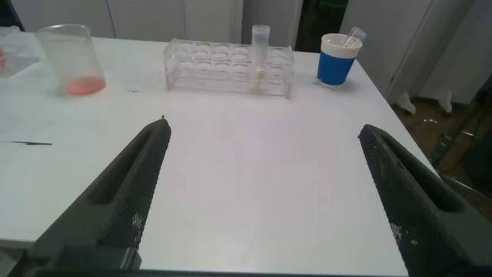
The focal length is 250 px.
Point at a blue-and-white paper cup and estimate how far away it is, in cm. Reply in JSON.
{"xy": [337, 56], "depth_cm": 47.6}
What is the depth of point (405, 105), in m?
1.706
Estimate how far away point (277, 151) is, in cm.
37.2
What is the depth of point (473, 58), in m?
1.602
